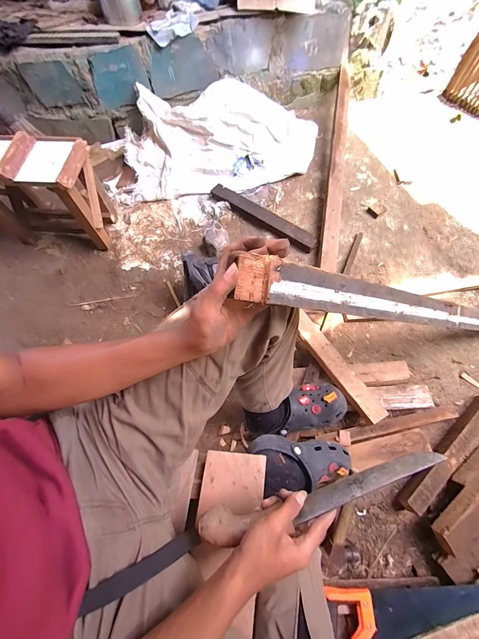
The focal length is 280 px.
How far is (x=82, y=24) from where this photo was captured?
1092 mm

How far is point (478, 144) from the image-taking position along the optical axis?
1246 mm

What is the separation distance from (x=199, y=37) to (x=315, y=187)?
0.758m

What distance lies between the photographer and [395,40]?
62.11 inches

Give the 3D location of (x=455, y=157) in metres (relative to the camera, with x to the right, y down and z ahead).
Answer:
(1.056, -0.794, 1.252)

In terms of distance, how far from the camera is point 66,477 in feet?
1.153

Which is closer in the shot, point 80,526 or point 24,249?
point 80,526

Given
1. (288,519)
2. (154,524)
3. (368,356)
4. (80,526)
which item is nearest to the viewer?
(80,526)

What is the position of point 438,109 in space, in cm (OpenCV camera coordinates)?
(107.4, -112.7, 137.4)

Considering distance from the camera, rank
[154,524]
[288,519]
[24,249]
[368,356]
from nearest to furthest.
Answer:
[288,519] → [154,524] → [368,356] → [24,249]

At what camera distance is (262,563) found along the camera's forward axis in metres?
0.335

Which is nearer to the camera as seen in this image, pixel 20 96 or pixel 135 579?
pixel 135 579

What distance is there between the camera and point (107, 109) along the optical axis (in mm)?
1234

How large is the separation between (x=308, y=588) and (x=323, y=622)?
0.140 ft

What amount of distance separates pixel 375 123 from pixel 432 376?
4.468 feet

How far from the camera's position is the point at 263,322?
14.78 inches

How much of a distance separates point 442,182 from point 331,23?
873mm

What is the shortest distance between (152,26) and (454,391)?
66.96 inches

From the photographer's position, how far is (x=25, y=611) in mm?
249

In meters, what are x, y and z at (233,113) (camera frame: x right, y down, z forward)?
(-0.020, -0.879, 1.149)

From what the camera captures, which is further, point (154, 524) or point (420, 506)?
point (420, 506)

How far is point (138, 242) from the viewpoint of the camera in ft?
3.595

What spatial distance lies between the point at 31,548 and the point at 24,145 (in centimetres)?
105.0
